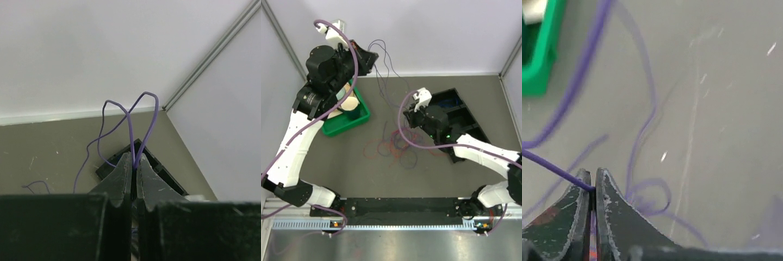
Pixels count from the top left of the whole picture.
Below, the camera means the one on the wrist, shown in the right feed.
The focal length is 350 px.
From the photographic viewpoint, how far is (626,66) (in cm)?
42.8

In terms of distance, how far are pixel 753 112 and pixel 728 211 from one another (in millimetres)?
114

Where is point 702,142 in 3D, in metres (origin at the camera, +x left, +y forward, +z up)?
(-0.051, 0.380, -0.013)

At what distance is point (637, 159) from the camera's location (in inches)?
14.63

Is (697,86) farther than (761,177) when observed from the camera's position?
Yes

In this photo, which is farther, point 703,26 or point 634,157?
point 703,26

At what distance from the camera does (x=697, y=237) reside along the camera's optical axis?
33.5 centimetres

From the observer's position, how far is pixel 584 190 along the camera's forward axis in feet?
0.376

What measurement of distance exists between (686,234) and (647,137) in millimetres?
109

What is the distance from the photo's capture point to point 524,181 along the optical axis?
36.1 centimetres

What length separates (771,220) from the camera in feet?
1.123

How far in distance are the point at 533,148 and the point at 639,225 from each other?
0.316 meters

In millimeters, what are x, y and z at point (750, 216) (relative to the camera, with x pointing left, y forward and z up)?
(-91, 344, -81)

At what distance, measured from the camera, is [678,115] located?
0.395m

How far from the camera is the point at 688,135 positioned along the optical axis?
0.384m

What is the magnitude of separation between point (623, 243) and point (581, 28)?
1.392 ft

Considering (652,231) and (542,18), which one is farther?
(542,18)
